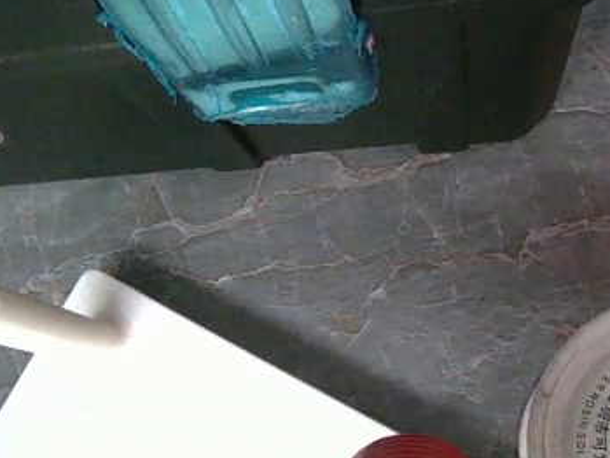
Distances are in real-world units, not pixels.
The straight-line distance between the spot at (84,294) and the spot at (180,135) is six centimetres.
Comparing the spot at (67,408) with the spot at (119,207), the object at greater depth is the spot at (119,207).
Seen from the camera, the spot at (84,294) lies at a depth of twenty-two centimetres.
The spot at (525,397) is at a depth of nineteen centimetres.
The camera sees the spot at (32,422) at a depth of twenty-one centimetres.
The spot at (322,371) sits twenty-one centimetres from the camera.
